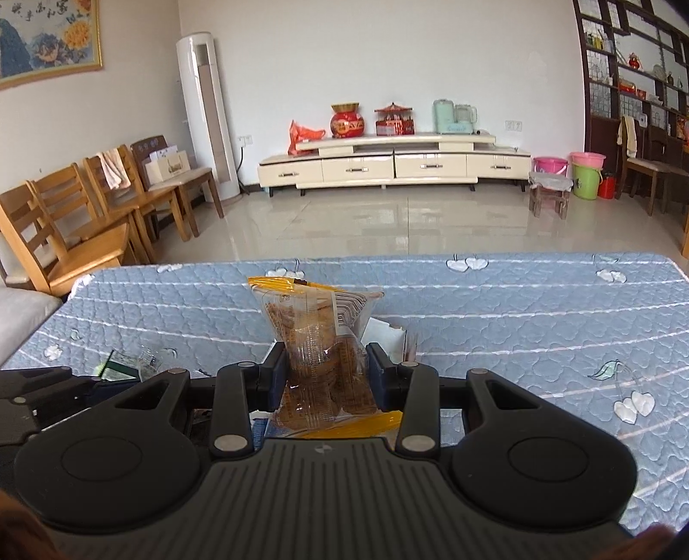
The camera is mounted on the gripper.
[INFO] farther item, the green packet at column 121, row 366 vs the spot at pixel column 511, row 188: The spot at pixel column 511, row 188.
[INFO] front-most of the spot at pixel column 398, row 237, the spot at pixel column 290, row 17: The spot at pixel column 398, row 237.
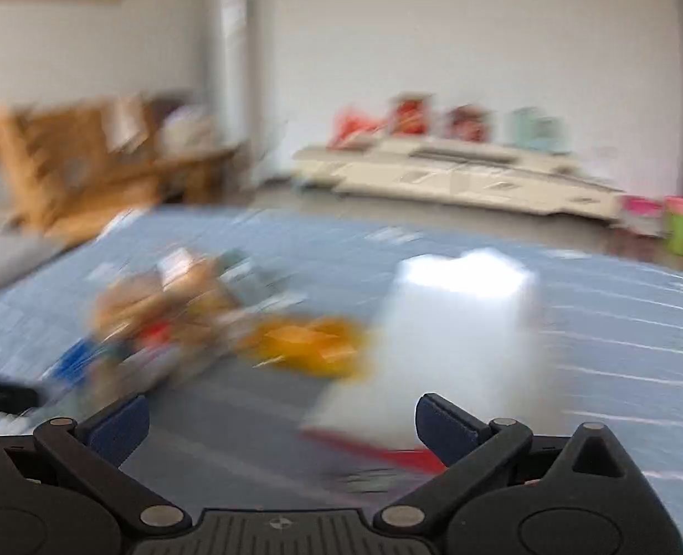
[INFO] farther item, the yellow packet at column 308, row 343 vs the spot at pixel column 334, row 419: The yellow packet at column 308, row 343.
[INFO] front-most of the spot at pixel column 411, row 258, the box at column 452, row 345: The box at column 452, row 345.
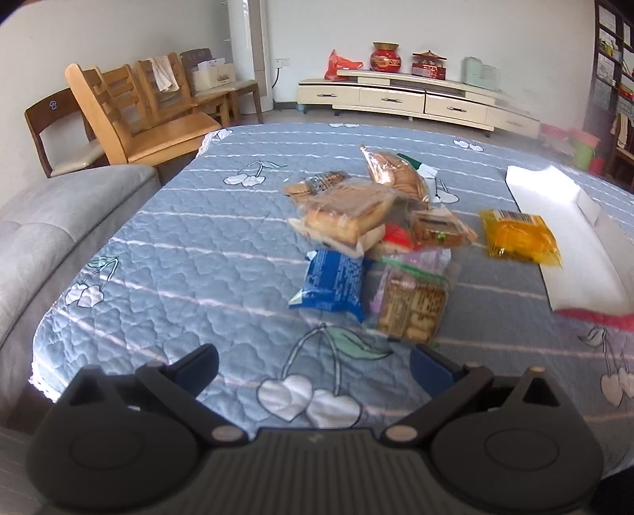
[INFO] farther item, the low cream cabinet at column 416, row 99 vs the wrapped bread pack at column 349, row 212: The low cream cabinet.
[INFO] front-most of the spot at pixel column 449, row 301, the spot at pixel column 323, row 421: The spot at pixel column 323, row 421.
